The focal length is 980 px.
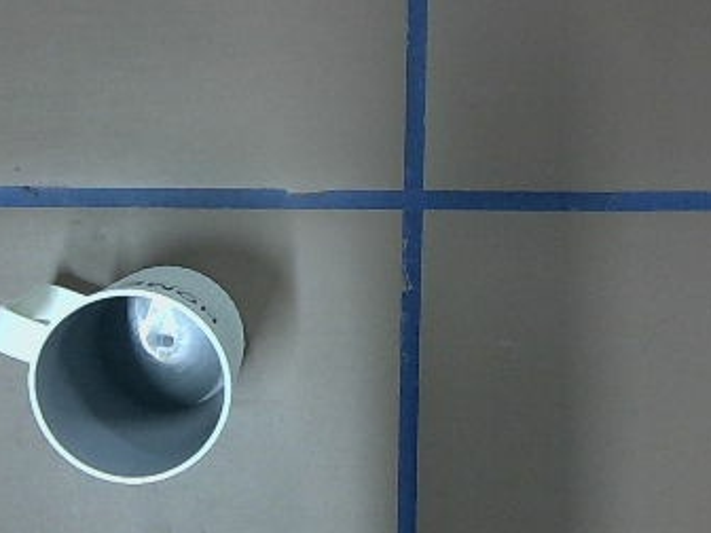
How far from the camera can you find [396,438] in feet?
1.683

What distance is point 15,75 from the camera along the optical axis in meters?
0.484

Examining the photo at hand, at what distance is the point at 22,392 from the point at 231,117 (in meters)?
0.179

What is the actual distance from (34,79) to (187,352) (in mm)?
156

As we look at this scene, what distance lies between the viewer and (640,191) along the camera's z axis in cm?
49.7

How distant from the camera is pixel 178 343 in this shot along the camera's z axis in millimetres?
505

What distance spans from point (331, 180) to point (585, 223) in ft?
0.430

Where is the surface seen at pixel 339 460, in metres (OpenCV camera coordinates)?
(-0.008, 0.101, 0.514)

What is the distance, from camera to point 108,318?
1.628 ft

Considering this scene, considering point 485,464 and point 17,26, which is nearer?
point 17,26

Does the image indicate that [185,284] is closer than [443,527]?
Yes

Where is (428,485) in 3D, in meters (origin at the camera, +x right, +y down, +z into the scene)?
(0.038, 0.115, 0.517)

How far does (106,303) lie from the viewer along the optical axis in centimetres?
49.2

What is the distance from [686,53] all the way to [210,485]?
0.329 metres

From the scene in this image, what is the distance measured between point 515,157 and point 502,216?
0.031 m

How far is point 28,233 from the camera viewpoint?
0.496 m

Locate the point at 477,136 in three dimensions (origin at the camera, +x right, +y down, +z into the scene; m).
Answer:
(0.061, -0.066, 0.492)

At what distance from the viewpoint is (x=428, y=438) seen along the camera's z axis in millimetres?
513

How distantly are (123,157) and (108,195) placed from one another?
21mm

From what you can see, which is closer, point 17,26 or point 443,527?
point 17,26

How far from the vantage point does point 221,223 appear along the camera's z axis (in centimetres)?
49.6
